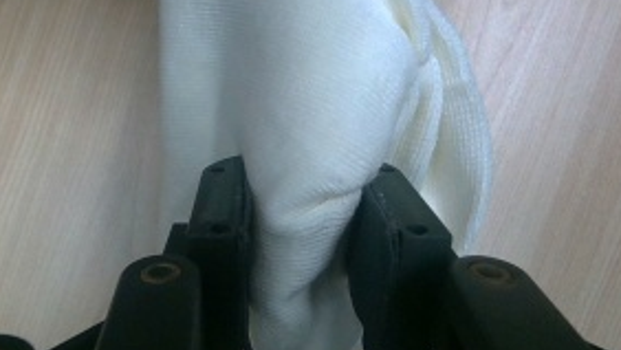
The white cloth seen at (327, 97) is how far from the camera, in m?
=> Approx. 0.088 m.
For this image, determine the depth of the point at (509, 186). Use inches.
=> Approx. 8.6 in.
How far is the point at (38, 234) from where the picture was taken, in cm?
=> Approx. 21.4 cm.
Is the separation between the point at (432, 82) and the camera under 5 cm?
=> No.
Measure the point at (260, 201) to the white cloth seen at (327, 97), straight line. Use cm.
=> Approx. 2.3 cm.
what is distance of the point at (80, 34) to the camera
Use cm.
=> Approx. 21.4 cm.
